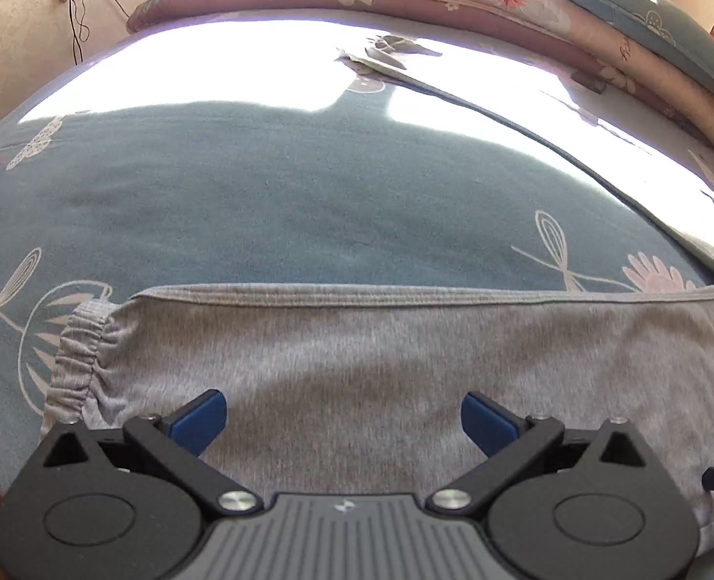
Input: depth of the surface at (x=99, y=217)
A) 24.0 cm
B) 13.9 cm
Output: A
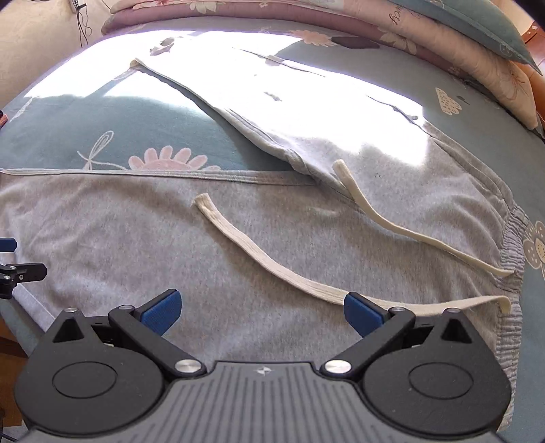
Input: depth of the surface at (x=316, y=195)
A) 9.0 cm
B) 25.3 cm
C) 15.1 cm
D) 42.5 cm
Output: B
